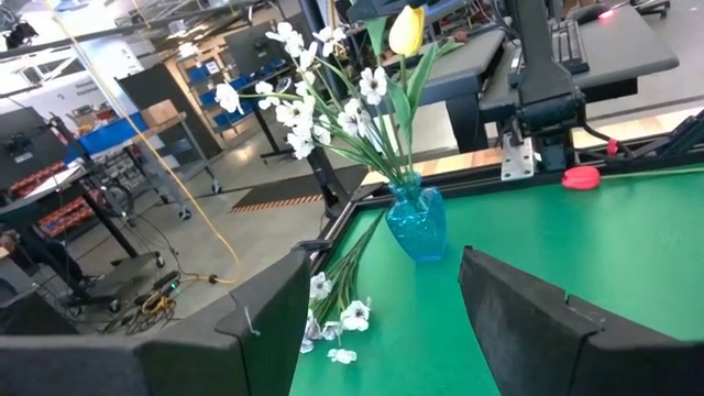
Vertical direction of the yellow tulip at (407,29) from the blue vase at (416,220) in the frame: up
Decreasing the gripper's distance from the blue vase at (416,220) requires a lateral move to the right.
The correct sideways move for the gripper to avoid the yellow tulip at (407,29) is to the left.
